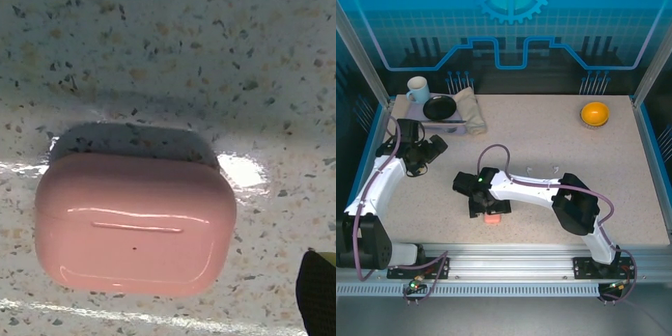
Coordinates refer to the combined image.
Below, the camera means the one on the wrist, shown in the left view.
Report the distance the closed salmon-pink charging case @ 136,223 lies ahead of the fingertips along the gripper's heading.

I'd say 2.3 cm.

